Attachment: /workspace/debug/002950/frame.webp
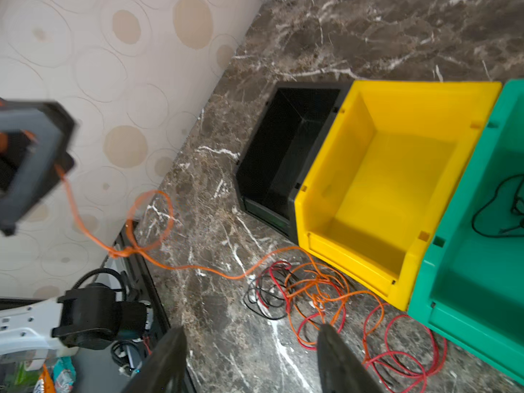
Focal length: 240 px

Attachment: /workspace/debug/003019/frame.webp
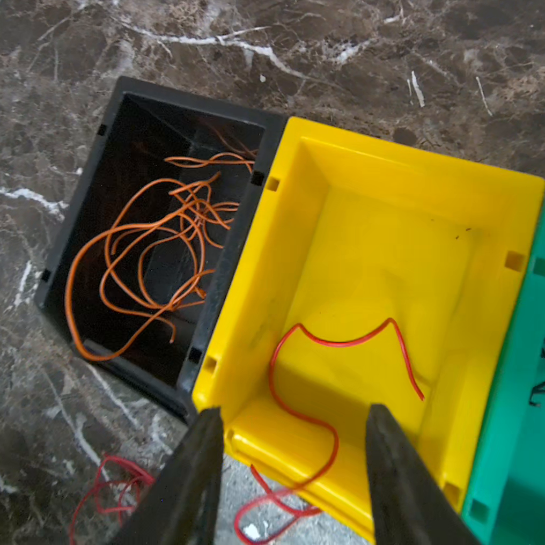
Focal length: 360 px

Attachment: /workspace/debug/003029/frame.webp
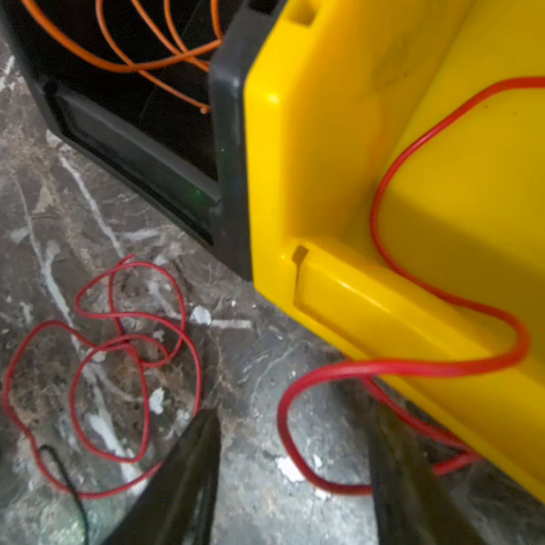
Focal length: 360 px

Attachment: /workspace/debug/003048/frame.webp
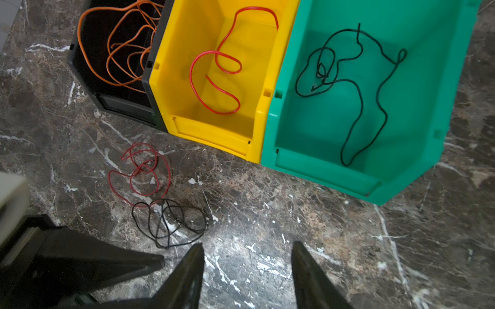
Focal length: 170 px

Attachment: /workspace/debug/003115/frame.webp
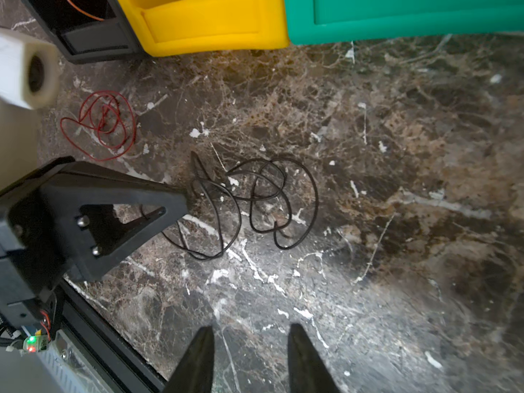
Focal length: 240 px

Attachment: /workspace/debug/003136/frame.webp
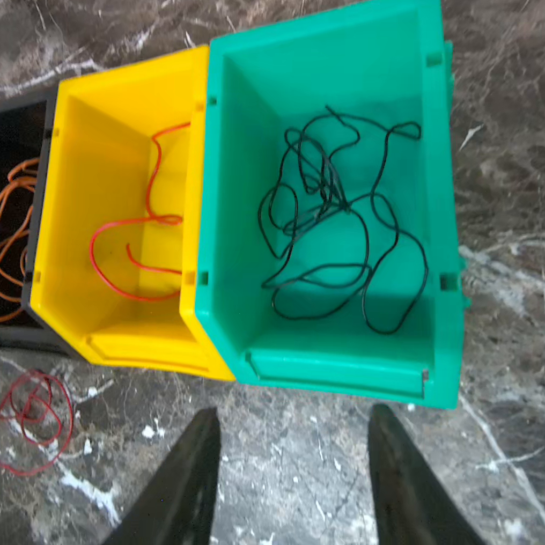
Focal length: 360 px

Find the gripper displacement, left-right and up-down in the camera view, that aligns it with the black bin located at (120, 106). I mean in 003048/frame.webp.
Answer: Jog 6.4 inches to the left and 1.5 inches up.
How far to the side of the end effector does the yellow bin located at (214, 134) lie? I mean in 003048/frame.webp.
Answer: Something like 1.3 inches to the left.
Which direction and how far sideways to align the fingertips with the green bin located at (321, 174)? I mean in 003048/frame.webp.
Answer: Roughly 2.9 inches to the right.
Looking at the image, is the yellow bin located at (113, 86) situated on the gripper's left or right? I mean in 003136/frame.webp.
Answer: Easy: left.
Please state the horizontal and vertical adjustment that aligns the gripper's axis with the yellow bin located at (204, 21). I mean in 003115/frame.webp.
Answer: 1.1 inches to the left and 4.4 inches up.
